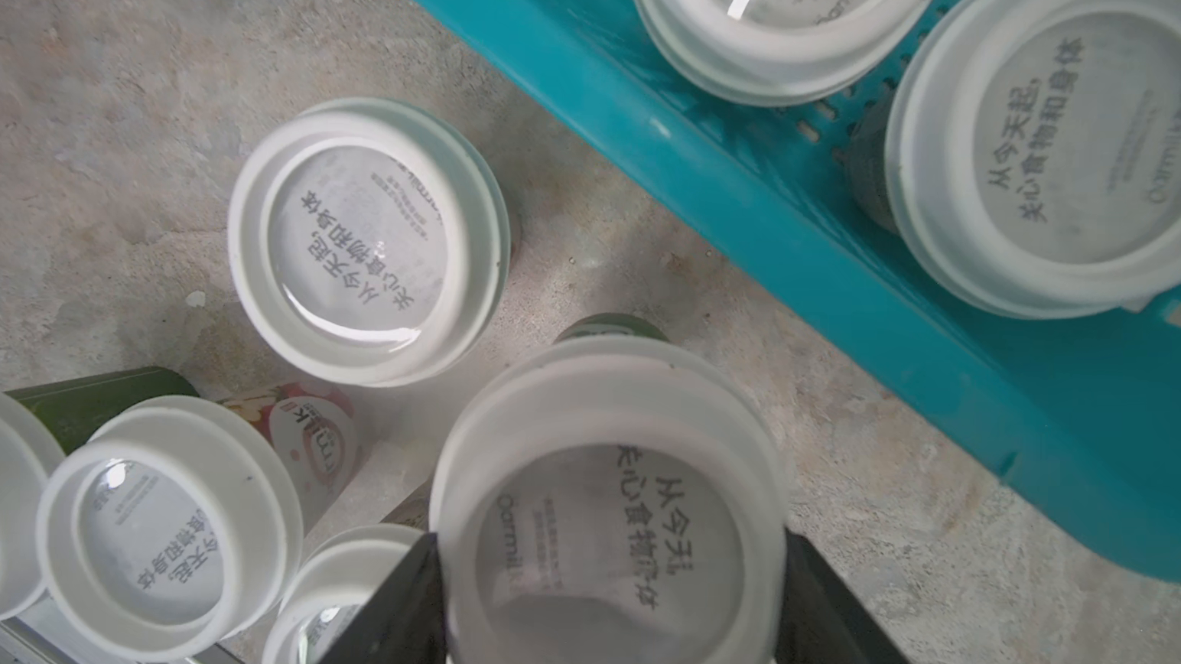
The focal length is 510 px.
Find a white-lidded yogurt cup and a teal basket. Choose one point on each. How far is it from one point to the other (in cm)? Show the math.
White-lidded yogurt cup: at (369, 217), depth ≈ 13.7 cm
Teal basket: at (1169, 421), depth ≈ 10.8 cm
Offset in the image plane ≈ 18.7 cm
Depth offset = 13.7 − 10.8 = 2.9 cm
Straight-line distance = √(offset in the image plane² + depth offset²) = √(18.7² + 2.9²) = 18.9 cm
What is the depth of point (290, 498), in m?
0.155
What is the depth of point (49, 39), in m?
0.219
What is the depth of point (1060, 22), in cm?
10.9
